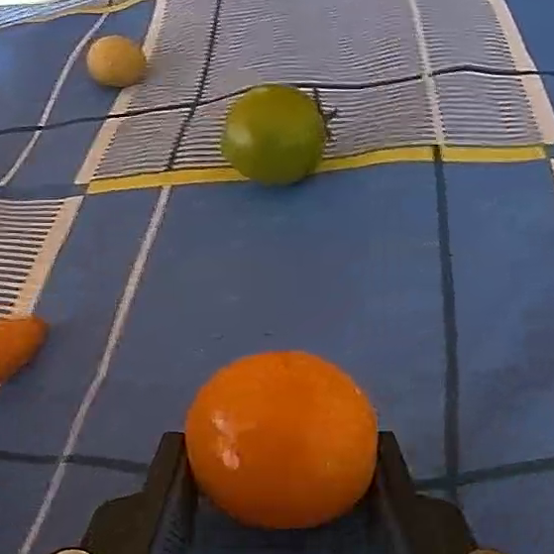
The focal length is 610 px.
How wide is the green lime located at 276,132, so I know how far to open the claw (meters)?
I'd say 0.031 meters.
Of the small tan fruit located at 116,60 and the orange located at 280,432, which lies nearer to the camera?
The orange, I think.
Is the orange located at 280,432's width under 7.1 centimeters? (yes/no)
Yes.
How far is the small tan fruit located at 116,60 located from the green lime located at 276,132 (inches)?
About 4.5 inches apart.
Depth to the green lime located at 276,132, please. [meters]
The green lime located at 276,132 sits about 0.180 meters away.
